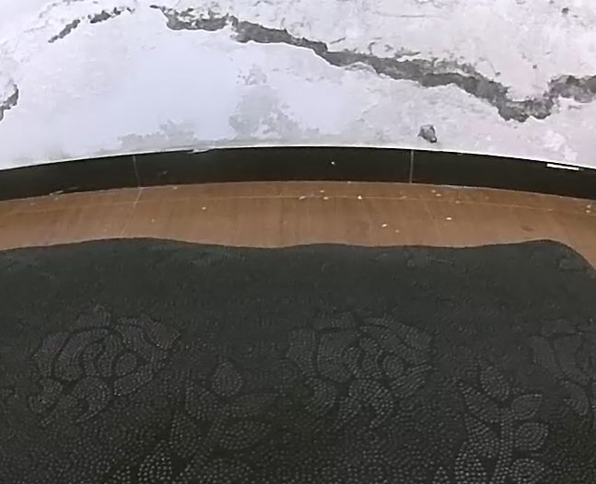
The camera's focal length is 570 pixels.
For this image, determine the depth of the dark cloth at <277, 424>. Answer: Maybe 28.8 cm.
For this image, determine the depth of the spot at pixel <477, 377>. Answer: Maybe 32.5 cm.
For this image, determine the depth of the spot at pixel <139, 441>. Answer: Maybe 27.3 cm.
